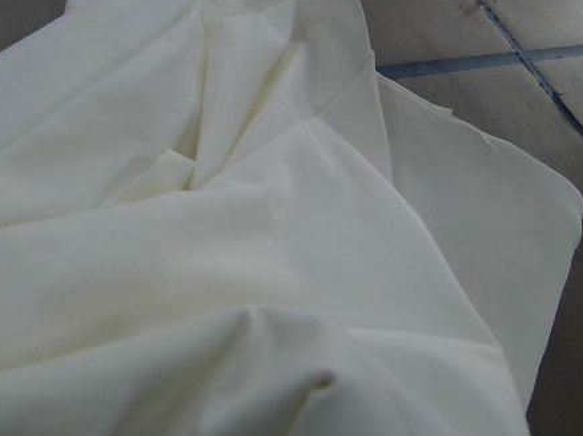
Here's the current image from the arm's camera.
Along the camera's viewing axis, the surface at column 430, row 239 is 29cm out.
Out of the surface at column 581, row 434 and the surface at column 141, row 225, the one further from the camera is the surface at column 581, row 434.
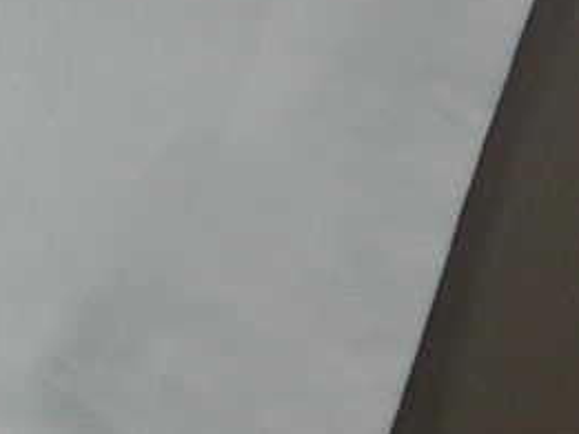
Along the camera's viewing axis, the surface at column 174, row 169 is 18cm out.
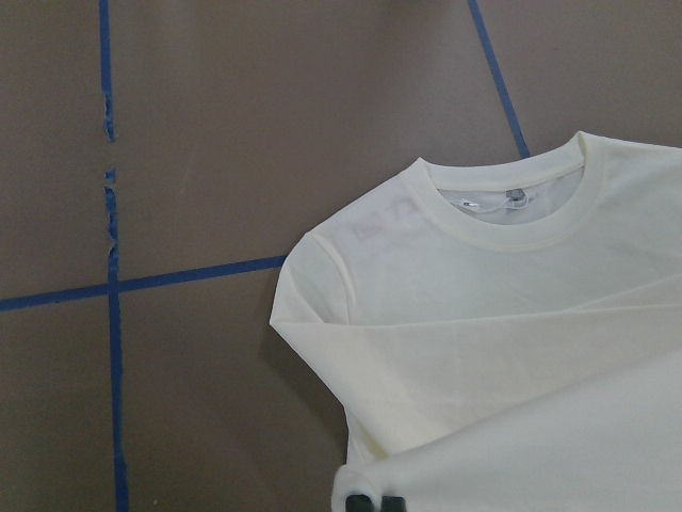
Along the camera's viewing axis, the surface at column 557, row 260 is 45cm out.
